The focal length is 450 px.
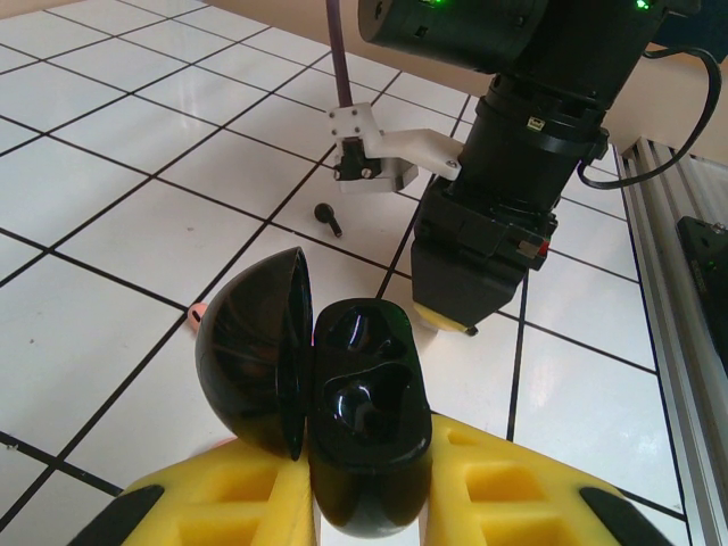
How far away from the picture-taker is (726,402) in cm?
30.7

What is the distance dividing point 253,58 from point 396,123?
203 millimetres

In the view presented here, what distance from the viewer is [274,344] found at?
6.6 centimetres

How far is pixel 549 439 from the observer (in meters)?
0.26

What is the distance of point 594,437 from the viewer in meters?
0.26

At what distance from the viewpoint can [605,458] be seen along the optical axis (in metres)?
0.26

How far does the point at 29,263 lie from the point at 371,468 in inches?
11.41

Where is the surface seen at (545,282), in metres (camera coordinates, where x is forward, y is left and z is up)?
(0.357, -0.146, -0.006)

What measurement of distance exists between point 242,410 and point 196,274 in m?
0.24

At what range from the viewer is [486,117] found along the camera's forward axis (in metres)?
0.22

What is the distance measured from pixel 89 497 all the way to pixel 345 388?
0.18 m

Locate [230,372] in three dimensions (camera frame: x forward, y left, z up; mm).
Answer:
(65, 19, -14)

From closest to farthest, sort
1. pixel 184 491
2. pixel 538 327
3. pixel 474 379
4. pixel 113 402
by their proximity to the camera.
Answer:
pixel 184 491, pixel 113 402, pixel 474 379, pixel 538 327

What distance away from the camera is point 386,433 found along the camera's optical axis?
7.1cm

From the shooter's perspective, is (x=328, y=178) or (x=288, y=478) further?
(x=328, y=178)

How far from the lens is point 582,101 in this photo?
195 mm

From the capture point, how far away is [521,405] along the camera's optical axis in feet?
0.89

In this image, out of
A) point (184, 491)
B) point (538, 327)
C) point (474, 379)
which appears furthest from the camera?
point (538, 327)

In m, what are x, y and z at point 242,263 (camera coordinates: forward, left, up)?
(0.305, 0.081, 0.008)

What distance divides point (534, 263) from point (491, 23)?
10.9 cm

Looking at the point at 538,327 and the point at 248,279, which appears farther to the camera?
the point at 538,327

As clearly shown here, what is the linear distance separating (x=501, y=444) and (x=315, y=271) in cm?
24.8
